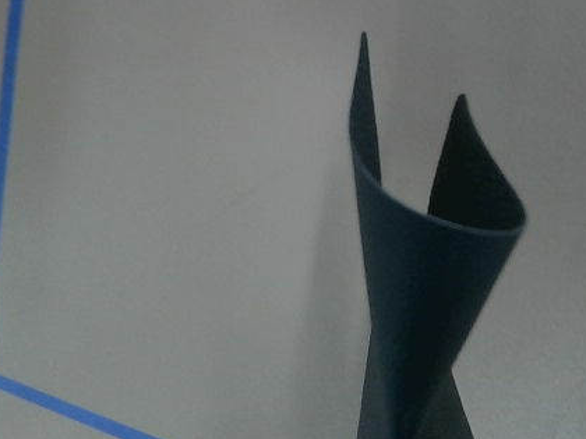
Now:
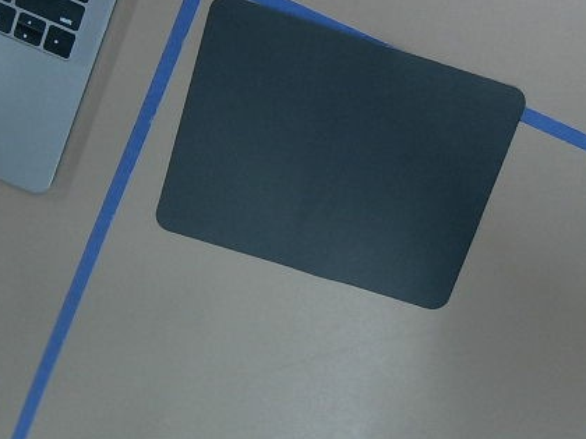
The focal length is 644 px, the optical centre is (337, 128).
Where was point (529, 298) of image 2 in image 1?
[537, 26]
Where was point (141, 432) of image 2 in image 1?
[98, 320]
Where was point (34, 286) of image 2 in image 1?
out of view
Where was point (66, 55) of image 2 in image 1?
out of view
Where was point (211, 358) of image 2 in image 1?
[151, 204]
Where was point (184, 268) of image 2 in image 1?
[99, 89]
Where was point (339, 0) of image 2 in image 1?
out of view
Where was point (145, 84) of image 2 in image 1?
out of view
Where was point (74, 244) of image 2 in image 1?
out of view
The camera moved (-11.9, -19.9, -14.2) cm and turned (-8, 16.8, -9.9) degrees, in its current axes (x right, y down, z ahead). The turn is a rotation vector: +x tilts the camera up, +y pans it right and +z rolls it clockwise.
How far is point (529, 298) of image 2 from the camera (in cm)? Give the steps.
Match in image 1: (537, 26)
Lens distortion: small
Corrected for the turn = (537, 26) rotated by (8, -16.8, 9.9) degrees = (367, -42)
Disparity in y = -42 - 298 = -340 px
Pixels from centre = -42 - 128 = -170 px
Depth = (focal length * move down - pixels from centre * move ahead) / disparity = (644 * (-19.9) - (-170) * (-14.2)) / (-340) = (-12815.6 - 2414) / (-340) = -15229.6 / (-340) = 44.8 cm
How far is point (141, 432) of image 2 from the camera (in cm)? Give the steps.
Match in image 1: (98, 320)
Lens distortion: small
Corrected for the turn = (98, 320) rotated by (8, -16.8, 9.9) degrees = (-167, 183)
Disparity in x = -167 - 141 = -308 px
Pixels from centre = -167 - 337 = -504 px
Depth = (focal length * move right - pixels from centre * move ahead) / disparity = (644 * (-11.9) - (-504) * (-14.2)) / (-308) = (-7663.6 - 7156.8) / (-308) = -14820.4 / (-308) = 48.1 cm
